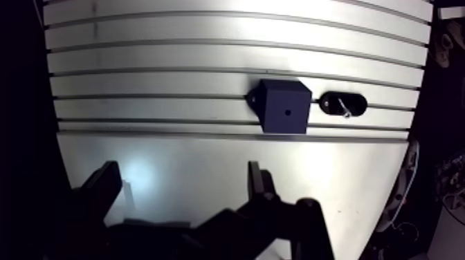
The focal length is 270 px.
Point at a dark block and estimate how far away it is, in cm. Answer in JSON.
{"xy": [279, 98], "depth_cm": 41.0}
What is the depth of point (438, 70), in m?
1.379
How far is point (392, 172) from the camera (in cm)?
55.2
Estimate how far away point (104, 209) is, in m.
0.144
